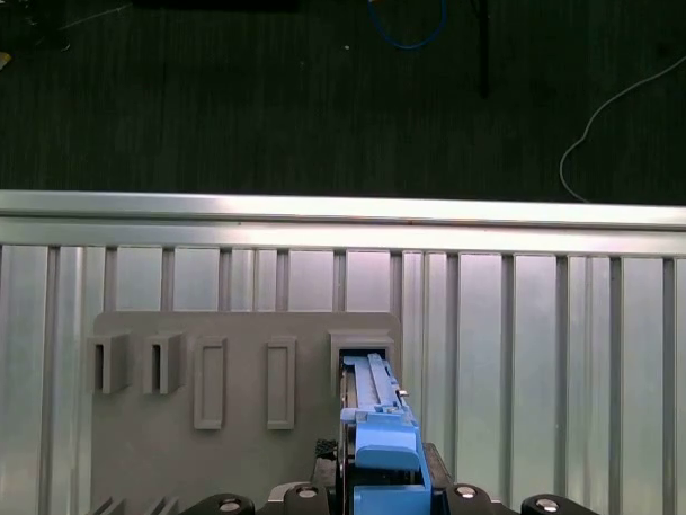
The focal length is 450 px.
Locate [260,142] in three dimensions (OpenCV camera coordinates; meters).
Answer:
(-0.207, -0.289, 1.128)

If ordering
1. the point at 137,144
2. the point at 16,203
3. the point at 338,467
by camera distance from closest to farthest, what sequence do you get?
the point at 338,467, the point at 16,203, the point at 137,144

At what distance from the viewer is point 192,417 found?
0.973 feet

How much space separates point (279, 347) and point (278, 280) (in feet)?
0.157

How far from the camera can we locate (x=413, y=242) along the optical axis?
0.315m

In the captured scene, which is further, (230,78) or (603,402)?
(230,78)

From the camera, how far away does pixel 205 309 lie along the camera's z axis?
1.013 feet

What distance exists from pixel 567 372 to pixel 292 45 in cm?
107.9

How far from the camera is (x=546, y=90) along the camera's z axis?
117.1 cm

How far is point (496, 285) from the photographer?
31.4 centimetres

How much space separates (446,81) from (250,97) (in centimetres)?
50.5

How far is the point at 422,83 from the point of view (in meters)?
1.153

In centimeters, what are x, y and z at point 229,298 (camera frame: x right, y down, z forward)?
(-7.9, 2.8, 31.1)

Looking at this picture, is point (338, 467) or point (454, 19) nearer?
point (338, 467)

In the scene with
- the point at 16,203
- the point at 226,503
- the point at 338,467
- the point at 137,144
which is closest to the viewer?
the point at 226,503

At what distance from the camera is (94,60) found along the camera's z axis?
1134 mm

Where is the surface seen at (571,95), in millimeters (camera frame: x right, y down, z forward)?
(608, -431, 1174)

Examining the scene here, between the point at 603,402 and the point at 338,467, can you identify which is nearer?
the point at 338,467

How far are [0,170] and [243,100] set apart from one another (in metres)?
0.631

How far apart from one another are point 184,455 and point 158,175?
95.8 cm

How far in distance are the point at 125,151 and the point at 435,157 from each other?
78.1cm

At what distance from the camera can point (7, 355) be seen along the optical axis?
0.304 meters

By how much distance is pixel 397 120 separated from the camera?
114.4 cm
